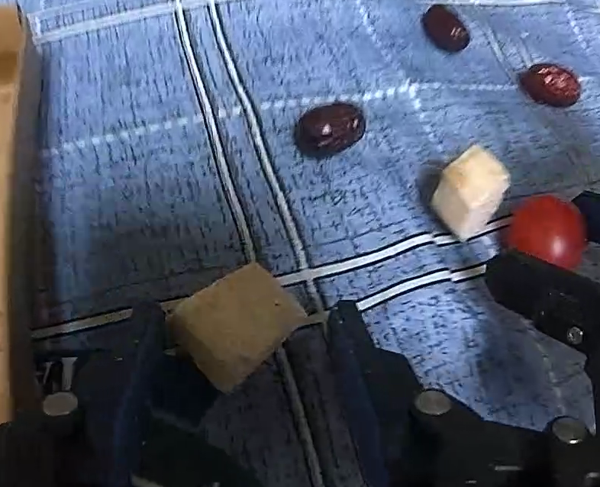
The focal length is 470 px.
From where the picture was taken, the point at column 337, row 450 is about 12.6 cm away.
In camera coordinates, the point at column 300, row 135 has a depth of 16.6 cm.
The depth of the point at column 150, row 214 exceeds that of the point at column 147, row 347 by 5.1 cm.
